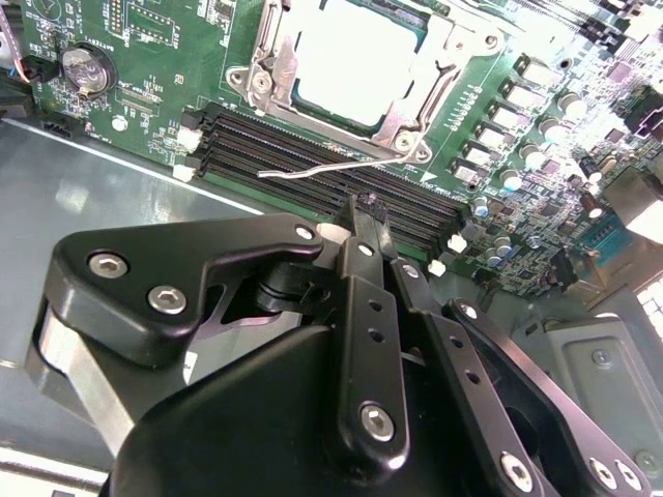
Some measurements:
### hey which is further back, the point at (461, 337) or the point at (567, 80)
The point at (567, 80).

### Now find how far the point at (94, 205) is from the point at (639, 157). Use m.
Around 0.255 metres.

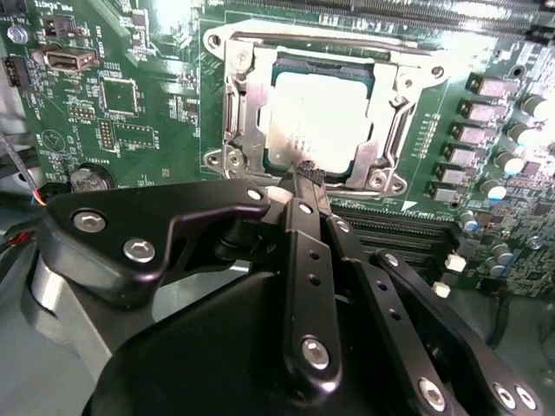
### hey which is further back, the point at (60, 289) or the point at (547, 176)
The point at (547, 176).

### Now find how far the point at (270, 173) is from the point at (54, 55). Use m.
Around 0.104 metres.

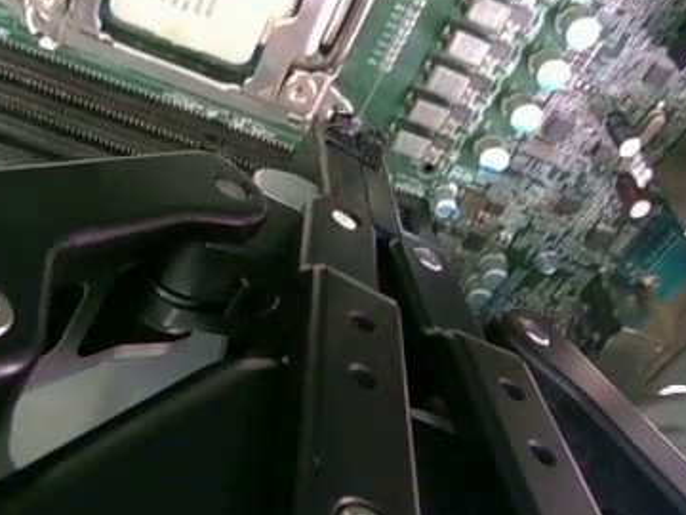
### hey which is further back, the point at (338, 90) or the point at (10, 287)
The point at (338, 90).

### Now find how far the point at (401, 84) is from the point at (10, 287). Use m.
Around 0.148 metres.

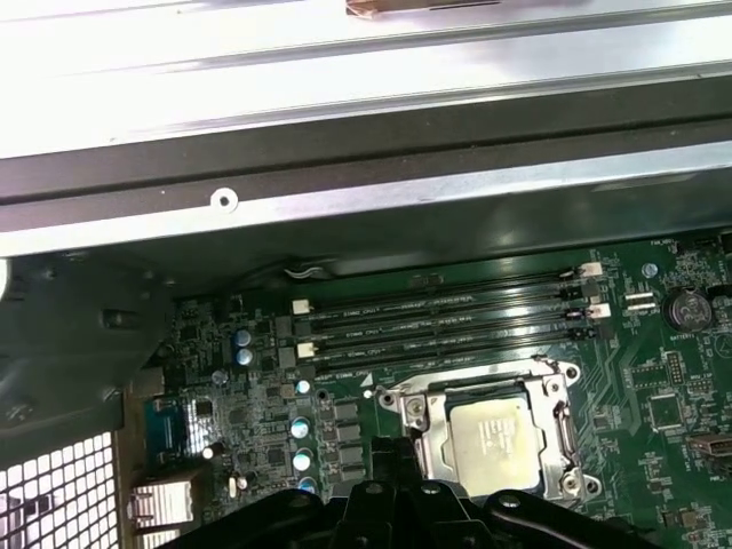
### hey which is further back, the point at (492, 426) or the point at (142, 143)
The point at (492, 426).

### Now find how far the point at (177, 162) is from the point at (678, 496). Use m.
Around 0.268 metres.

